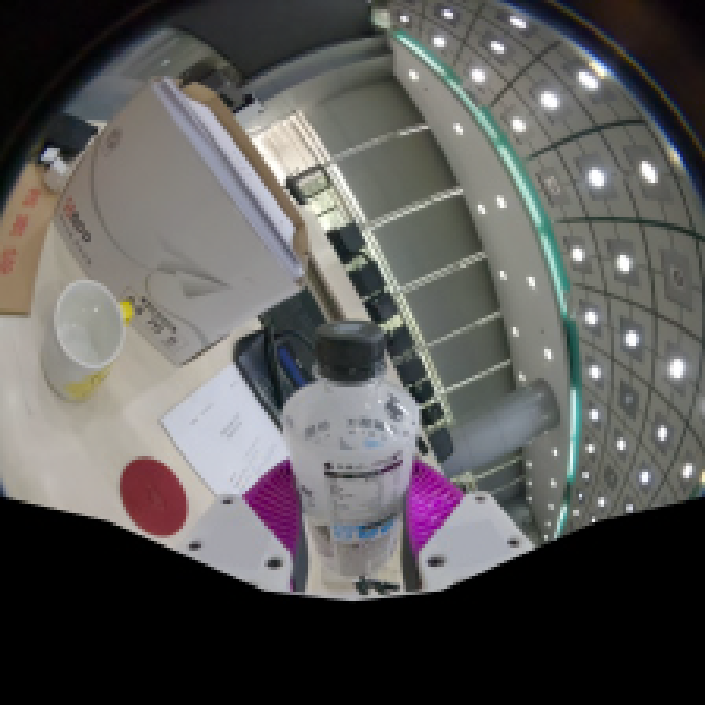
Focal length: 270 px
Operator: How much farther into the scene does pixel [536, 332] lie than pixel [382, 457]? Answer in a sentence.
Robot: That's about 372 centimeters.
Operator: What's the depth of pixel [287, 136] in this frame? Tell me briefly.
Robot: Maybe 355 centimeters.
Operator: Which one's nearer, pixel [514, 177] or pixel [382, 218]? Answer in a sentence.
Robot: Pixel [514, 177] is closer.
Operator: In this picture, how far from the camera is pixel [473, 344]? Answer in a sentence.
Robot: The camera is 556 centimeters from pixel [473, 344].
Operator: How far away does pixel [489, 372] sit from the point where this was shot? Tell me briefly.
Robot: 590 centimeters from the camera.
